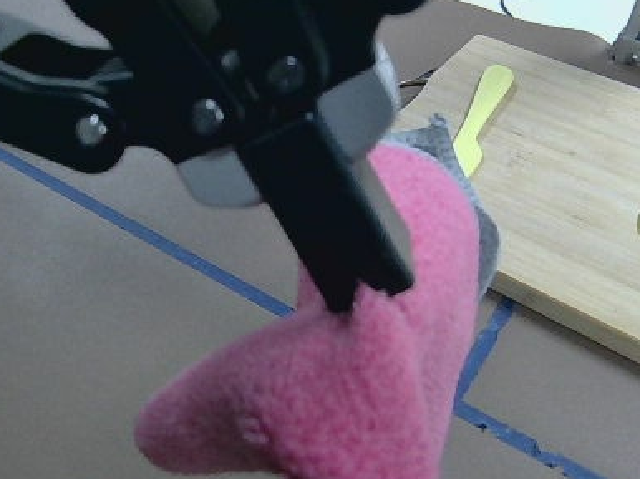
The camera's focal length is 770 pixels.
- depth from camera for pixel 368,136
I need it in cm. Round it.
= 14
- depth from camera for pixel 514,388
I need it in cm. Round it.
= 43
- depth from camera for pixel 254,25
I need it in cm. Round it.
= 12
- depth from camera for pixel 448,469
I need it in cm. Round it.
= 39
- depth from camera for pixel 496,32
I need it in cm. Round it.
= 68
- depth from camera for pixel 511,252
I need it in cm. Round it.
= 48
